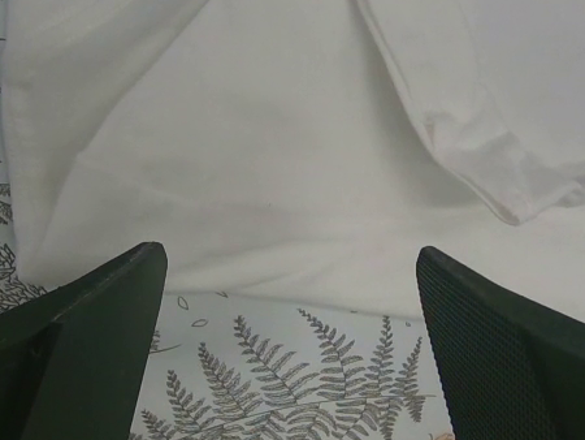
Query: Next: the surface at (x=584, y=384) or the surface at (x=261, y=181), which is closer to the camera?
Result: The surface at (x=584, y=384)
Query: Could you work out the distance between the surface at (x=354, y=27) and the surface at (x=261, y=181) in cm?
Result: ~7.5 cm
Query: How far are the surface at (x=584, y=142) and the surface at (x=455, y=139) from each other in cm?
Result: ~7.8 cm
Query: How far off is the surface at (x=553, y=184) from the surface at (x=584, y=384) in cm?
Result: ~22.2 cm
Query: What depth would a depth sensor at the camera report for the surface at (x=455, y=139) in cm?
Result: ~23.8 cm
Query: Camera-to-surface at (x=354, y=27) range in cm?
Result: ~21.1 cm
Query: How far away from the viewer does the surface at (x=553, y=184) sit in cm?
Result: ~26.0 cm
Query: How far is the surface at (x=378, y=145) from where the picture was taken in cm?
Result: ~22.7 cm
